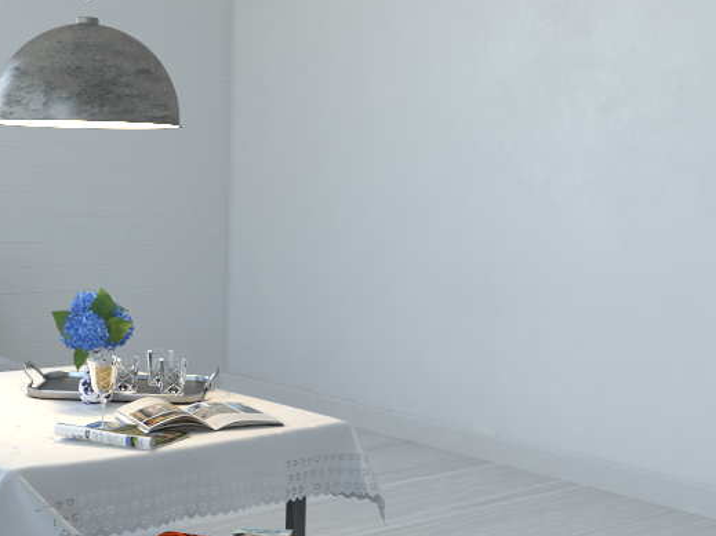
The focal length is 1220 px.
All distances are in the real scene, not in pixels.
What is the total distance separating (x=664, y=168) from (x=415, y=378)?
190 cm

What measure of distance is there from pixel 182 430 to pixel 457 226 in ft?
10.9

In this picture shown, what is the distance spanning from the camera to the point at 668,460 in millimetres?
5692

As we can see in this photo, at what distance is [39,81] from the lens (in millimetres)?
3419

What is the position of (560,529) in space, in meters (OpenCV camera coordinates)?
(0.83, 1.08, 5.23)

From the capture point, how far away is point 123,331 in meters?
3.72

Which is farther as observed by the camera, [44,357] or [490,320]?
[44,357]

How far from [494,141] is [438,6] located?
0.84 meters

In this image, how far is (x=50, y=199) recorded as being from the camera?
23.4ft

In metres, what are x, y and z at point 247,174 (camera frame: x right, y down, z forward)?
(-0.71, -0.60, 7.84)

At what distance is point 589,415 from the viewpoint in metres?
5.99

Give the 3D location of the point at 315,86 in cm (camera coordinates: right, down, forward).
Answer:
(-26, -110, 734)

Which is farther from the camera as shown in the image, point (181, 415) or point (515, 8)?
point (515, 8)

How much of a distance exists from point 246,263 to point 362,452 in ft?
14.3

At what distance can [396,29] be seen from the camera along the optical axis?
22.4 feet

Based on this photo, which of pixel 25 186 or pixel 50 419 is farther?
pixel 25 186

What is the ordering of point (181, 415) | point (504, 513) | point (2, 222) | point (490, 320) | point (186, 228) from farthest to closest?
point (186, 228)
point (2, 222)
point (490, 320)
point (504, 513)
point (181, 415)

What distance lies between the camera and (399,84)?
6.82 metres

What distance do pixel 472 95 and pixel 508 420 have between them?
1.68 meters

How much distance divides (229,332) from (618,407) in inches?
118

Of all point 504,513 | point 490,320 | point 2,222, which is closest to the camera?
point 504,513

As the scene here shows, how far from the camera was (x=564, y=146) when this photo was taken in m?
6.03

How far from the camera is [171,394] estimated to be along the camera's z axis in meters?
3.86
